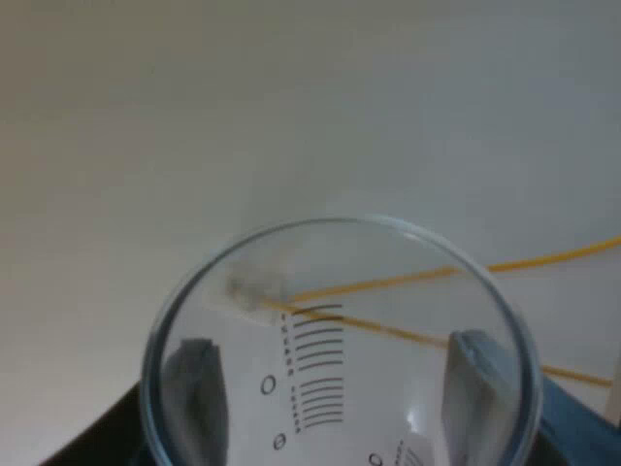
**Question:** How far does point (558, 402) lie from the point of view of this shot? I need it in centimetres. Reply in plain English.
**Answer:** Maybe 8.5cm.

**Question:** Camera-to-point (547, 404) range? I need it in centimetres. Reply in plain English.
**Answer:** It's 8.5cm away.

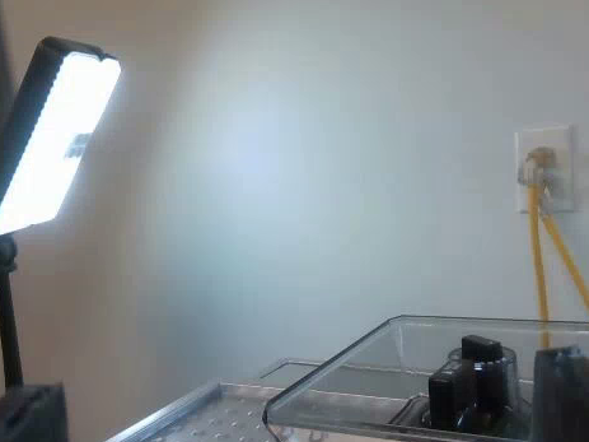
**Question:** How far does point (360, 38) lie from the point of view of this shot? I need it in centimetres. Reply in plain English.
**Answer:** Maybe 123.7cm.

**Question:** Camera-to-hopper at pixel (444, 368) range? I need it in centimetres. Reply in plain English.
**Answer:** It's 36.3cm away.

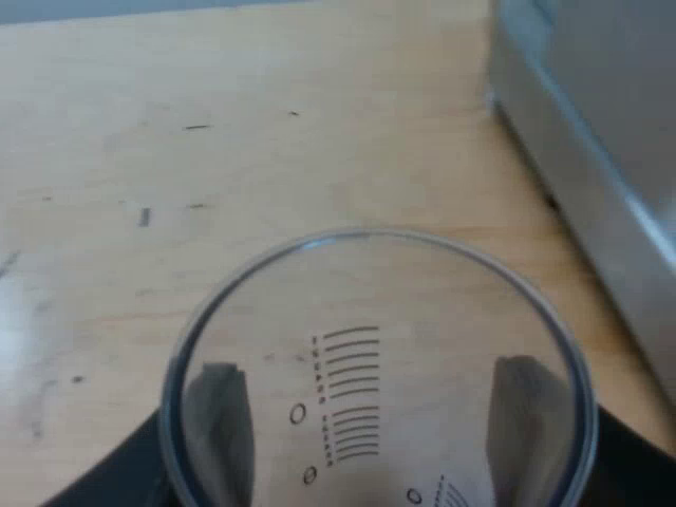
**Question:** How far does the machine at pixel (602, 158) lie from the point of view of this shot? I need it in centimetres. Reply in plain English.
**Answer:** Maybe 21.5cm.

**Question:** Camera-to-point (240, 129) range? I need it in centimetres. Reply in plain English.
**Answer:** It's 32.2cm away.

